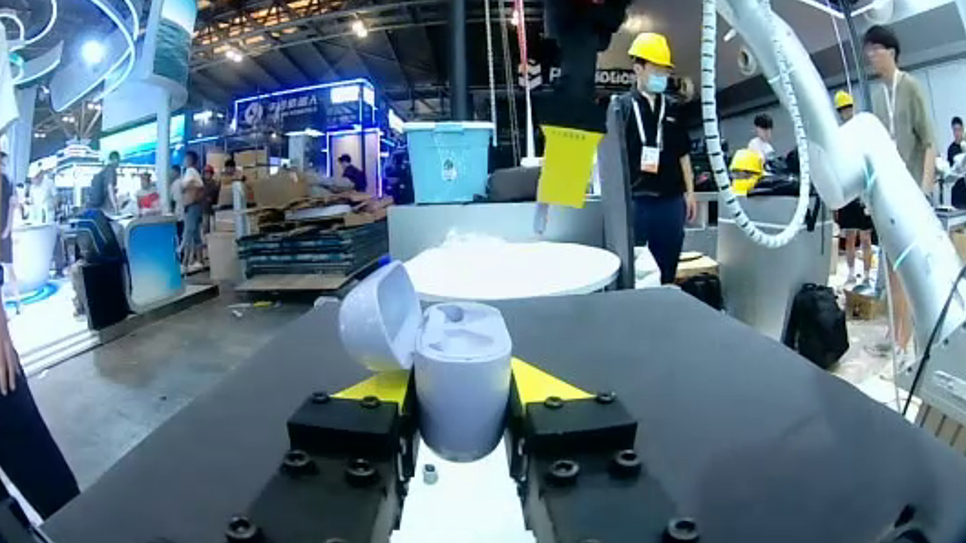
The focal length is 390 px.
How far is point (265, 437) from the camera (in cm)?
25.5
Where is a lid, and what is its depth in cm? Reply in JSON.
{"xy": [367, 344], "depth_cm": 9.8}
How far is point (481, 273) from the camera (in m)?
0.943
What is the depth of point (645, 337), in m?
0.445
